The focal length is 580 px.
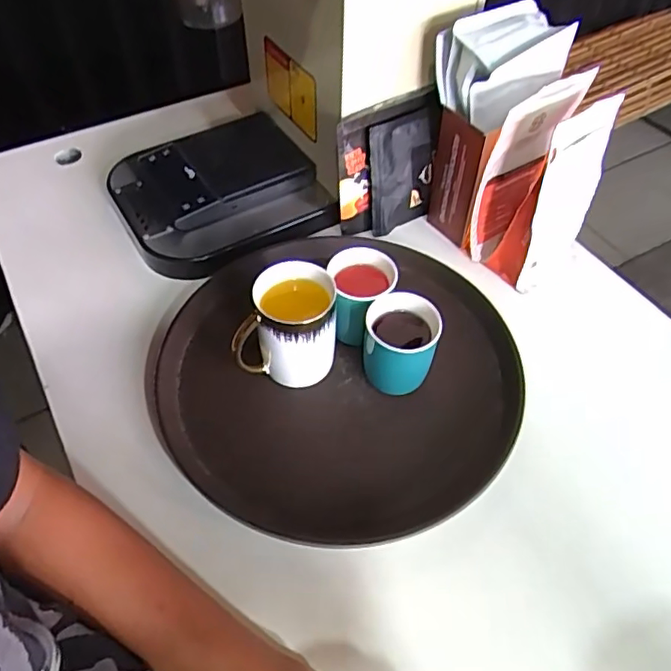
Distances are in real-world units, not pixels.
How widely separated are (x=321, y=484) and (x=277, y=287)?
186 millimetres

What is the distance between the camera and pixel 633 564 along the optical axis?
46.5 cm

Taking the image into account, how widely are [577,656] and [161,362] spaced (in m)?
0.432

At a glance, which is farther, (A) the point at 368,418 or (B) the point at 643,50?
(B) the point at 643,50

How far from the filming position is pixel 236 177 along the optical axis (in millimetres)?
673

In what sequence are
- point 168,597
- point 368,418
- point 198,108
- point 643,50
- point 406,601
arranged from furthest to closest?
point 643,50
point 198,108
point 368,418
point 406,601
point 168,597

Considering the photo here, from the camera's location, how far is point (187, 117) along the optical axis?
86.4 centimetres

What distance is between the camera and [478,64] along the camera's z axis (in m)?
0.531

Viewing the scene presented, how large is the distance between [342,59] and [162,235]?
43.0 cm

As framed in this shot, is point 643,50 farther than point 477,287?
Yes

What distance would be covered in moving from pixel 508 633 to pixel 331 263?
34.4cm

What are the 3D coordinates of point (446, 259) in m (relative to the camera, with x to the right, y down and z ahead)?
(0.126, -0.086, 0.654)

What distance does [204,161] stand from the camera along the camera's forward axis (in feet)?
2.280

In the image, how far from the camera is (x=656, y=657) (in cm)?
42.7

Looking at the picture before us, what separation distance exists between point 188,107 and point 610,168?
6.474ft

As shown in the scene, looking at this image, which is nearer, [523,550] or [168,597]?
[168,597]

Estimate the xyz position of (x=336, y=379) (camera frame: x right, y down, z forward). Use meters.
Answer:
(0.001, 0.043, 0.564)

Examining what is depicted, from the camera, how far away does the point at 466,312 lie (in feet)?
2.025

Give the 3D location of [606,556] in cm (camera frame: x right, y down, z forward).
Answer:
(21.9, 17.9, 46.8)

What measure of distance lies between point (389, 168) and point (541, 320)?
23.4cm

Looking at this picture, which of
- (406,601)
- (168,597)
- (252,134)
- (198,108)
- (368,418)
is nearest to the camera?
(168,597)

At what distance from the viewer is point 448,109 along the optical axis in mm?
593

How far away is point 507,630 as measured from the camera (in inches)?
17.28
